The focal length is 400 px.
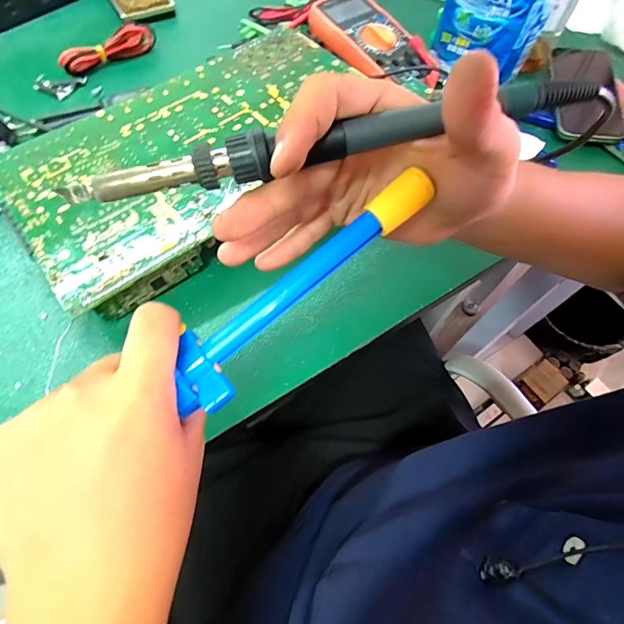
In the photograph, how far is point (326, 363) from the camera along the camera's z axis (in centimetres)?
32.4

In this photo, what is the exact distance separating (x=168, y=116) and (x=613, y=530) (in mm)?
441

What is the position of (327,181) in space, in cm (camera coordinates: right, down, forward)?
(0.7, -6.2, 19.0)

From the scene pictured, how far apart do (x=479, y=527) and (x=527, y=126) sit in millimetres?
452

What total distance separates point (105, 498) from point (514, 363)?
100.3 centimetres

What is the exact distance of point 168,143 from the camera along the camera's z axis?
1.215 feet

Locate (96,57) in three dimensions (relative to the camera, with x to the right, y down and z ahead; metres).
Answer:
(-0.251, -0.298, 0.470)

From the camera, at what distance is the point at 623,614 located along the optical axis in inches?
5.55

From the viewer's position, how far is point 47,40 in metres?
0.51

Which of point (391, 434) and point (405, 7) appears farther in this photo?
point (405, 7)

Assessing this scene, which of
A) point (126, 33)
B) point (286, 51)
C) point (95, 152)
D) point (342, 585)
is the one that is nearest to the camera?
point (342, 585)

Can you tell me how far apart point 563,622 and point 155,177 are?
0.789 ft

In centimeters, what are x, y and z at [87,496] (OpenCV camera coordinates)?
(-8.3, 6.8, 14.9)

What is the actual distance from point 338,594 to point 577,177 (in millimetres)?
335

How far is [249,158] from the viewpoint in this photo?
0.17 metres

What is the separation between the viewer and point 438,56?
0.47 metres

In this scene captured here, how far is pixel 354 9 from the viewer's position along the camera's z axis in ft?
1.62

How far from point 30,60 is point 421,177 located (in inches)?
21.38

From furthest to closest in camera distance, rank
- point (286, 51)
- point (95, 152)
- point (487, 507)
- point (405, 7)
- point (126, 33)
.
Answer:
point (405, 7) → point (126, 33) → point (286, 51) → point (95, 152) → point (487, 507)

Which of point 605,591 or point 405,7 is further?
point 405,7

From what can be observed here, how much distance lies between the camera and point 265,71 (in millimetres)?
413

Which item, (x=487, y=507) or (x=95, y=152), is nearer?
(x=487, y=507)

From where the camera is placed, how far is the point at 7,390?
0.975ft
